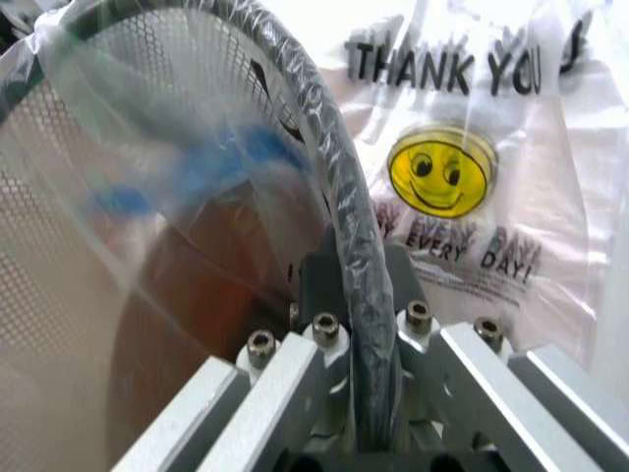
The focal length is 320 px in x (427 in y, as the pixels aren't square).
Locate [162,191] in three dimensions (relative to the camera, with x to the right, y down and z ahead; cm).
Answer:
(-9.2, -2.2, 19.5)

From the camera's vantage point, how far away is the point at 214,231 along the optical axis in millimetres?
203

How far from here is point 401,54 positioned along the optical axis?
1.175 ft

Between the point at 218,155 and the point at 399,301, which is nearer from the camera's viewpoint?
the point at 399,301

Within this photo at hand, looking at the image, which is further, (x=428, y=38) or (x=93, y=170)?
(x=428, y=38)

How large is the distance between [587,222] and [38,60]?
362 mm

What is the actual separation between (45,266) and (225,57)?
142 millimetres

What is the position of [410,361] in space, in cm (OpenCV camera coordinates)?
(2.7, 2.6, 9.0)

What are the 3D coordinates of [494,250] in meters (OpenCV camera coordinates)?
(0.187, 0.009, 0.328)

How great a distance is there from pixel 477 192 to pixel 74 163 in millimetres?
340

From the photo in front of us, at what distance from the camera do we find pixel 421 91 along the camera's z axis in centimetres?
35.2

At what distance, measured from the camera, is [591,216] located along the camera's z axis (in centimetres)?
24.4

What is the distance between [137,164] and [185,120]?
39 mm

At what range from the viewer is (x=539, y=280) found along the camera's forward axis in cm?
29.0

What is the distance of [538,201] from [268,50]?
0.916 ft

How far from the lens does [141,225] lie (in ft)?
0.658

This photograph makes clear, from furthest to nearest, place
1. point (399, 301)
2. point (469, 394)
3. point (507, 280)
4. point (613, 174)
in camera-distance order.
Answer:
point (507, 280), point (613, 174), point (399, 301), point (469, 394)

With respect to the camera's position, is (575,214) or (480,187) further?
(480,187)

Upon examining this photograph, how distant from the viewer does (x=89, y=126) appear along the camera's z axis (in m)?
0.173

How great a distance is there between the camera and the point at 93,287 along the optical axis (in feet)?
0.646

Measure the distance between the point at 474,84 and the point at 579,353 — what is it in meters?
0.207

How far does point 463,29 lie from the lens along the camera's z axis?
0.328 meters

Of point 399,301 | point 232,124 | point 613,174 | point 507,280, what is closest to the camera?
point 399,301
